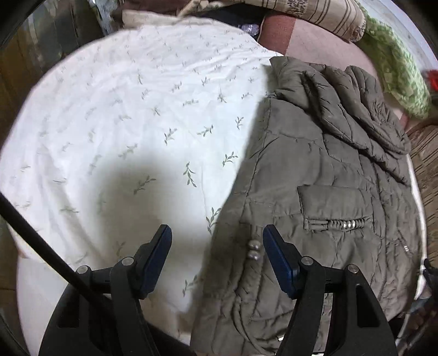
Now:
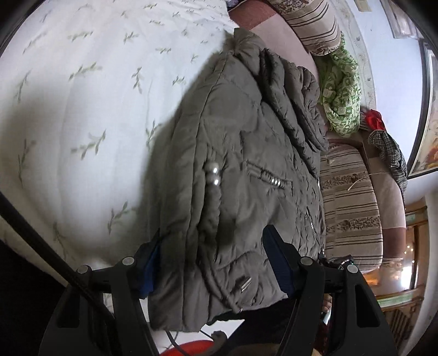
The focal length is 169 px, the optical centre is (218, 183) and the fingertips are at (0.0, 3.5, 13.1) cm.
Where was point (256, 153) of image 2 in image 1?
[317, 205]
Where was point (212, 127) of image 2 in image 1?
[258, 203]
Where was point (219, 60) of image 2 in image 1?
[265, 111]
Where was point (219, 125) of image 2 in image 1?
[267, 197]
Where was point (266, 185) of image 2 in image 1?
[337, 233]
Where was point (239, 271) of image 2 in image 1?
[284, 323]
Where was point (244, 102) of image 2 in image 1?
[297, 152]
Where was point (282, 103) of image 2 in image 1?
[343, 128]
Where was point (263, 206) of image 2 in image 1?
[324, 258]
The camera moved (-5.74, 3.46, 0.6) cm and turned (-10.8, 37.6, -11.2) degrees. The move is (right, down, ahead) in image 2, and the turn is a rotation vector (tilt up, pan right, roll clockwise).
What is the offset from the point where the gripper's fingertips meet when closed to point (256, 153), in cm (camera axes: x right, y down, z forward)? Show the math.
Match in image 1: (317, 205)
Lens distortion: too large to triangulate
Depth by eye ~ 18.8 cm
Right of the camera = (x - centre x) * depth / focal length = (256 - 218) * 18.8 / 169 = 4.2 cm
Down from the camera = (y - centre y) * depth / focal length = (153 - 183) * 18.8 / 169 = -3.3 cm
Offset = (right, down, depth) - fingertips = (4.2, -3.3, 18.8) - (0.0, 3.5, 13.1) = (4.2, -6.8, 5.7) cm
Between the fingers? no
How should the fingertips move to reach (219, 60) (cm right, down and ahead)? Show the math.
Match in image 1: (265, 111)
Lens distortion: too large to triangulate
Depth by eye ~ 20.3 cm
Right of the camera ~ 0.3 cm
Down from the camera ~ -18.2 cm
Offset = (right, down, depth) - fingertips = (0.3, -18.2, 20.3) - (0.0, 3.5, 13.1) = (0.3, -21.7, 7.2) cm
Between the fingers? no
